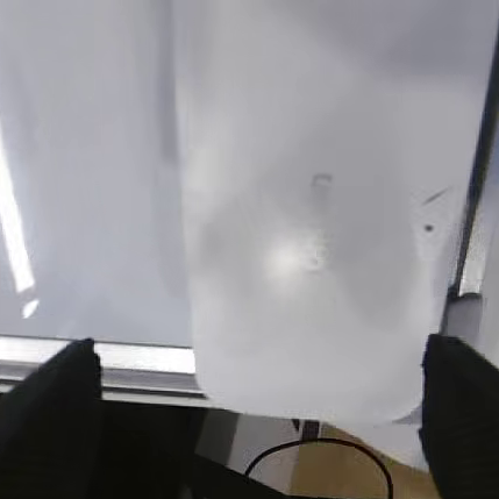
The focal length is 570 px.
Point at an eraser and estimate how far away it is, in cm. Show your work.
Position in the image: (308, 233)
Edges: (182, 213), (461, 213)
Span in pixels = 461 - 182 = 279 px
Real span ≈ 6.0 cm
Depth = focal length · real span / span in pixels = 570 · 6.0 / 279 = 12.3 cm
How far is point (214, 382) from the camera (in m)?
0.154
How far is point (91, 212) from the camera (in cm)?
17.0
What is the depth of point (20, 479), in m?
0.077
